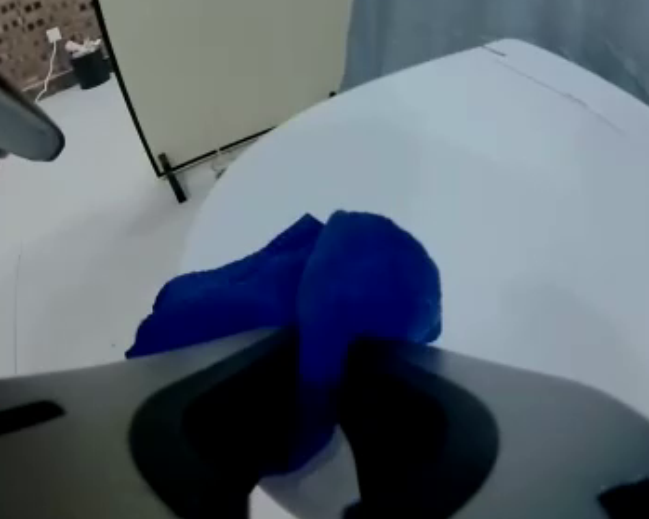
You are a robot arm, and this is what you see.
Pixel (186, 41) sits 538 mm from the camera.
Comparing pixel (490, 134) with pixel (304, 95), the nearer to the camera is pixel (490, 134).
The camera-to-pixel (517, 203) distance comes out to 198 mm.
